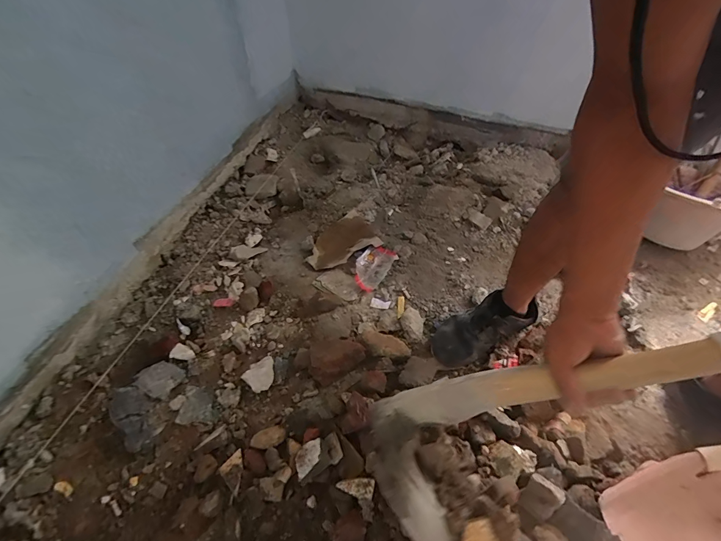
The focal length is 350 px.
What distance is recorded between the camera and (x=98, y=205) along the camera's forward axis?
717 mm

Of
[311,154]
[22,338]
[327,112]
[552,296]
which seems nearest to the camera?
[22,338]

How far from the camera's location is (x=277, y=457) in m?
0.657

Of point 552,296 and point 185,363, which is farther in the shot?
point 552,296

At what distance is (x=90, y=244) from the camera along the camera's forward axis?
2.400 feet

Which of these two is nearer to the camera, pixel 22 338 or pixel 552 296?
pixel 22 338

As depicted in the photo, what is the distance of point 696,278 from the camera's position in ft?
2.958

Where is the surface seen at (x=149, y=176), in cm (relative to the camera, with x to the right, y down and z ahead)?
(-48.6, -21.7, 80.7)

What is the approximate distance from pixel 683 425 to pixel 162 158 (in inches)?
48.90

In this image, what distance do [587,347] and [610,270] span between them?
3.50 inches

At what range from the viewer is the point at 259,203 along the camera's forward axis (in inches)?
42.62

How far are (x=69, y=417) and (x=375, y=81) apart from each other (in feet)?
4.052

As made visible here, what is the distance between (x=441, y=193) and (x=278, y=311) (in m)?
0.609

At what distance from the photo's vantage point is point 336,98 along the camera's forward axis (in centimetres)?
128.5

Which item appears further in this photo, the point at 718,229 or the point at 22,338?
the point at 718,229

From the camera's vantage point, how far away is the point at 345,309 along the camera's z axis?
848 millimetres

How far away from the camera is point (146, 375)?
0.739 metres

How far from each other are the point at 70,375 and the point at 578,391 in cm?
92.0

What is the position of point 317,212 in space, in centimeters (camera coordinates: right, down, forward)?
(-13.0, -17.4, 105.1)

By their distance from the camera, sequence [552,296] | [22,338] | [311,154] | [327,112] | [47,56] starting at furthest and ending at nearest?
[327,112] → [311,154] → [552,296] → [22,338] → [47,56]

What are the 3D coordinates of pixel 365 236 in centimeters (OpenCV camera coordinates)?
(1.4, -9.6, 98.3)

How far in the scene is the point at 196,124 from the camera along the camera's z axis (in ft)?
3.339

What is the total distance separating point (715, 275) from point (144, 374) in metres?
1.398
